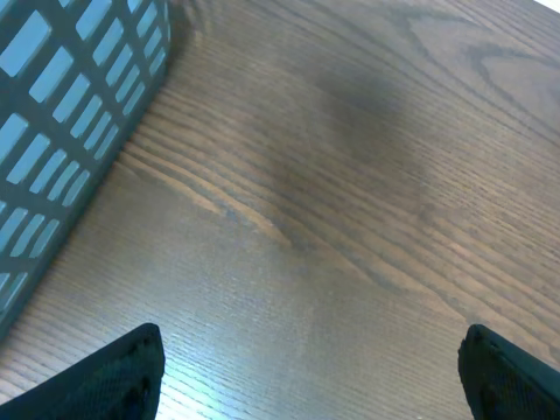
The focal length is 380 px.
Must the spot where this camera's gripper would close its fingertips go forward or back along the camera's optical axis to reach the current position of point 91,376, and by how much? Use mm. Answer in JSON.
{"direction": "back", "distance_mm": 26}

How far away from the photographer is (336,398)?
0.288 metres

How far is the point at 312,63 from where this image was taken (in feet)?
1.144

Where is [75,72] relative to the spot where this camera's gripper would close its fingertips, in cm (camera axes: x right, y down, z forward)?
(-10.6, -10.0, 9.6)

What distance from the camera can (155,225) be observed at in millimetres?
307

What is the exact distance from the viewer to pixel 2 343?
0.283 metres

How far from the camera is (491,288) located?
0.315 m

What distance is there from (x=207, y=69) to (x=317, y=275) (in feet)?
0.669

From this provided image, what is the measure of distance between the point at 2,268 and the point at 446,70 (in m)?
0.383

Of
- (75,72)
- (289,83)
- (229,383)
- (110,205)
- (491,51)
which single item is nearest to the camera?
(75,72)

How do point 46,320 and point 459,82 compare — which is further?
point 459,82

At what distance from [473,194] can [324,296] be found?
166 mm

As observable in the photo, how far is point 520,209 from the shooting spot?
33.3 cm

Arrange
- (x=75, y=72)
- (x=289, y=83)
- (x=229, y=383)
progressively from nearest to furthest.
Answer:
(x=75, y=72), (x=229, y=383), (x=289, y=83)

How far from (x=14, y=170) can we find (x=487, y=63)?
39.8 centimetres

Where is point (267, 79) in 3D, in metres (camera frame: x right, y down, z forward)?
(-0.010, -0.117, 0.342)

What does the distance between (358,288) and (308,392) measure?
0.291 ft

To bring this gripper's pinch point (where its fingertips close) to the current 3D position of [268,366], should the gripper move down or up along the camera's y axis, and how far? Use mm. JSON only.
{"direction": "down", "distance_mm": 86}

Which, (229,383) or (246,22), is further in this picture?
(246,22)

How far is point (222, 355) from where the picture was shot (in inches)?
11.42

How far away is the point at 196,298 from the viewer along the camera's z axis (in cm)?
29.8

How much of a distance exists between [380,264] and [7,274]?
0.254m

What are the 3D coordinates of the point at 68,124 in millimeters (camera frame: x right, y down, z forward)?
(-110, -45, 207)

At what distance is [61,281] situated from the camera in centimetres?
29.4

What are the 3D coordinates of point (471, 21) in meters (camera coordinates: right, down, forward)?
(0.198, -0.195, 0.374)

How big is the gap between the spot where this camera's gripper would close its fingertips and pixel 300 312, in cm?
21.1

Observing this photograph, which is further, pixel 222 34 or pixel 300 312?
pixel 222 34
